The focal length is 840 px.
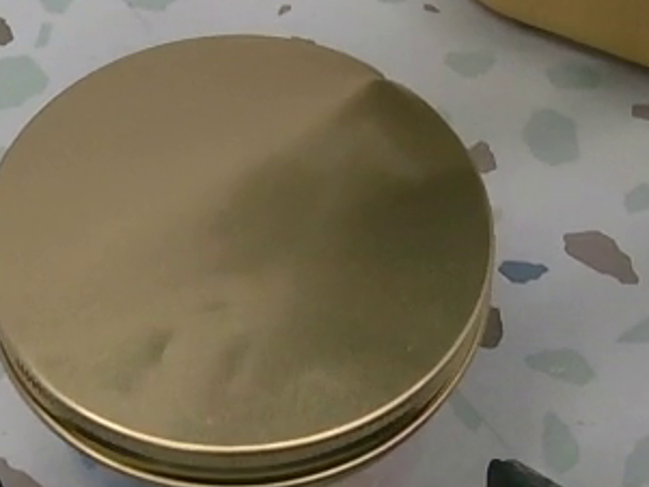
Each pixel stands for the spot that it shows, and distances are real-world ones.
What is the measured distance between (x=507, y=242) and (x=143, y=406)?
0.422 feet

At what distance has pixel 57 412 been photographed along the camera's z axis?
0.119 metres

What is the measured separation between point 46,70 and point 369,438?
0.174 meters

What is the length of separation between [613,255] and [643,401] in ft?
0.136

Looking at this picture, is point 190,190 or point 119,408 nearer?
point 119,408

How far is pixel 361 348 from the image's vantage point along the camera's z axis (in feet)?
0.398

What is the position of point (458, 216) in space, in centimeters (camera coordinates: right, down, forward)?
(2.1, -0.4, 13.7)

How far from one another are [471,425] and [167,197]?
0.092 m

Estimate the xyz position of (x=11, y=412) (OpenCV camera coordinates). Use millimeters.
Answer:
(-70, 38, 183)

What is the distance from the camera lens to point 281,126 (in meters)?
0.145

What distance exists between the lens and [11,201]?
13.3 centimetres

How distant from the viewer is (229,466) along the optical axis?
0.114 metres

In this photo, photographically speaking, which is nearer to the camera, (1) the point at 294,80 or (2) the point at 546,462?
(1) the point at 294,80

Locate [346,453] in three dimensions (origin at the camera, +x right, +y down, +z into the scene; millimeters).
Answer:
(3, 30, 118)

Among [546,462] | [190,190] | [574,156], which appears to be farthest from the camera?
[574,156]

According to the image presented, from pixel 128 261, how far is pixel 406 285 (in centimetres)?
4.2

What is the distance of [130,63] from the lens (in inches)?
5.98

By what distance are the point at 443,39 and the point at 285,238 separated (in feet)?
0.492

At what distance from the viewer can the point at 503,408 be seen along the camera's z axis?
0.190m

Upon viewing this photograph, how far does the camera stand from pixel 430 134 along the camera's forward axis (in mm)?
146

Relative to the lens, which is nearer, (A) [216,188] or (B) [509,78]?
(A) [216,188]

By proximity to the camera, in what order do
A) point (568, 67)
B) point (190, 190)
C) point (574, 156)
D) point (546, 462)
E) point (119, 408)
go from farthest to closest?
point (568, 67)
point (574, 156)
point (546, 462)
point (190, 190)
point (119, 408)

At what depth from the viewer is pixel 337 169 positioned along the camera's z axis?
14.0 cm
